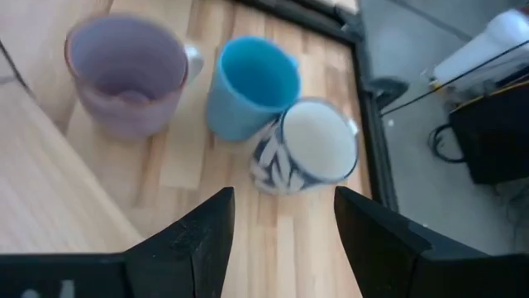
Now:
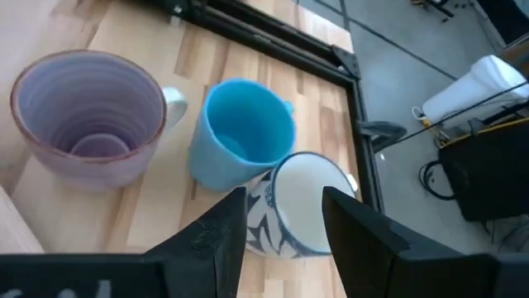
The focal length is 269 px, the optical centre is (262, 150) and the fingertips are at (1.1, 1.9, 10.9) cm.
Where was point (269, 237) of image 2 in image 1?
[280, 172]
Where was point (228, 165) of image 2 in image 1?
[241, 112]
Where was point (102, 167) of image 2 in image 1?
[135, 111]
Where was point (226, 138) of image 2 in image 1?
[239, 87]
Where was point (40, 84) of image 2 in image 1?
[86, 41]
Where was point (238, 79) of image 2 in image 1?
[247, 36]
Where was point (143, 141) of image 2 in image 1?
[169, 90]
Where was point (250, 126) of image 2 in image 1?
[260, 80]
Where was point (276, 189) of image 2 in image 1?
[285, 130]
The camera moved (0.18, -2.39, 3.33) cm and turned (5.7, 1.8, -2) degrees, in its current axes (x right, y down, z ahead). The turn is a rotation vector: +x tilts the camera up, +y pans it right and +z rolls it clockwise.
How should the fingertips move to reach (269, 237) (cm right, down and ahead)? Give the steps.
Match in image 1: (280, 172)
Lens distortion: small
Without the rotation = (280, 172) rotated by (-5.7, -1.8, 2) degrees = (270, 200)
Parallax in y = 200 - 237 = -37 px
Pixels from centre = 200 - 150 = 50 px
Depth = (focal length * move down - pixels from centre * move ahead) / parallax = (269 * (-2.39) - 50 * 3.33) / (-37) = (-642.91 - 166.5) / (-37) = -809.41 / (-37) = 21.9 cm
Right of the camera = (x - centre x) * depth / focal length = (269 - 262) * 21.9 / 269 = 0.6 cm
Down from the camera = (y - centre y) * depth / focal length = (237 - 150) * 21.9 / 269 = 7.1 cm
Offset = (right, down, depth) - fingertips = (0.6, 7.1, 21.9) - (1.1, 1.9, 10.9) = (-0.5, 5.2, 11.0) cm
Would closing now pinch that exact spot? no
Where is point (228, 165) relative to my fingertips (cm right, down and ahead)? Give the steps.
Match in image 1: (241, 112)
Lens distortion: small
Without the rotation = (241, 112) rotated by (-5.7, -1.8, 2) degrees = (234, 138)
Parallax in y = 138 - 165 = -27 px
Pixels from centre = 138 - 150 = -12 px
Depth = (focal length * move down - pixels from centre * move ahead) / parallax = (269 * (-2.39) - (-12) * 3.33) / (-27) = (-642.91 - (-39.96)) / (-27) = -602.95 / (-27) = 22.3 cm
Right of the camera = (x - centre x) * depth / focal length = (228 - 262) * 22.3 / 269 = -2.8 cm
Down from the camera = (y - centre y) * depth / focal length = (165 - 150) * 22.3 / 269 = 1.2 cm
Offset = (right, down, depth) - fingertips = (-2.8, 1.2, 22.3) - (1.1, 1.9, 10.9) = (-3.9, -0.7, 11.4) cm
Would closing now pinch that exact spot? no
